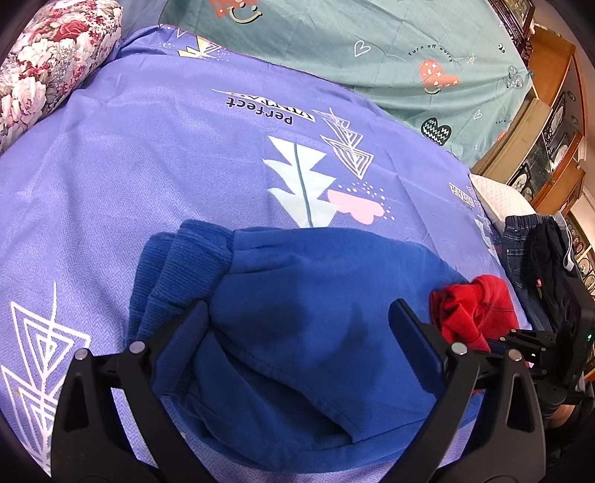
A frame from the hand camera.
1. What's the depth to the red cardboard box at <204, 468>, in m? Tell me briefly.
I'd need a view that shows the red cardboard box, and this one doesn't.
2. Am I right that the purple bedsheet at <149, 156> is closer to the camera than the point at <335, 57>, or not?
Yes
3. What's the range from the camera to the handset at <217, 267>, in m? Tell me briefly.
I can't see the handset here.
